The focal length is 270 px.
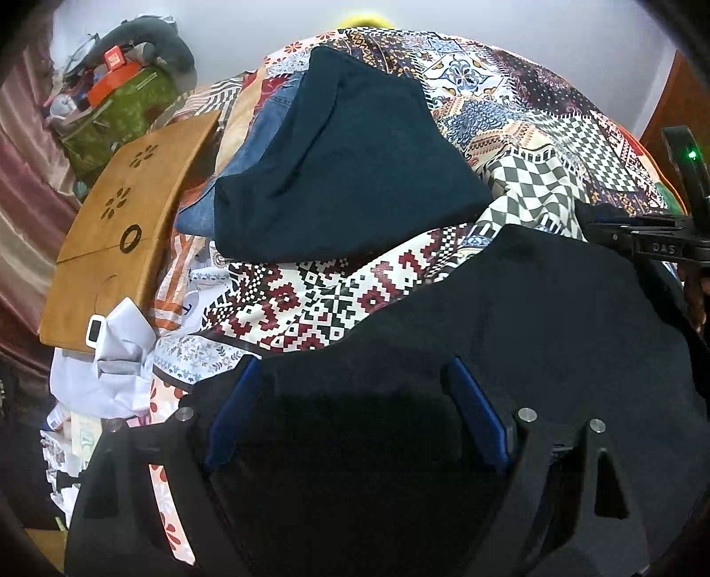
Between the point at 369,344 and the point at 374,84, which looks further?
the point at 374,84

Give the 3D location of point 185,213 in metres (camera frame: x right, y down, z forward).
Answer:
(-0.180, -0.077, 0.243)

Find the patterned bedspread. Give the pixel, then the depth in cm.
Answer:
(310, 302), 20.7 cm

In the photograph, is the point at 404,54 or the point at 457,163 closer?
the point at 457,163

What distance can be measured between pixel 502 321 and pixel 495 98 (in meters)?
0.478

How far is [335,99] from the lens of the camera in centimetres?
27.8

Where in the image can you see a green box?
[119,111]

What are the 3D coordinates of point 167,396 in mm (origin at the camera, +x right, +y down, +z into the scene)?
(-149, 87, 165)

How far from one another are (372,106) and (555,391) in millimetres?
349

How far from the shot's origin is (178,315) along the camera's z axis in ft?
0.975

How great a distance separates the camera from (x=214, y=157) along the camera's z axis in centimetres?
45.1

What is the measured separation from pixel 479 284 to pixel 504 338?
3.3cm

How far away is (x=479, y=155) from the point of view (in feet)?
0.808

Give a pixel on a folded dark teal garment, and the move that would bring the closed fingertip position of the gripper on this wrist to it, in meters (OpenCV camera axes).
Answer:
(345, 164), offset (-0.009, -0.156, 0.125)

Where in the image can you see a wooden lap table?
[124, 213]

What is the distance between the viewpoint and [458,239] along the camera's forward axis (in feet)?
0.675

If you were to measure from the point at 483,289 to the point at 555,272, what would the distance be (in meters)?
0.049

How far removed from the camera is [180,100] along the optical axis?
571 mm

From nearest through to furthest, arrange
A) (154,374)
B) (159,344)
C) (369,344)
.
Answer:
(369,344)
(154,374)
(159,344)

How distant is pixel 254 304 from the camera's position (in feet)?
0.653

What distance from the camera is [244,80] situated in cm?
55.7
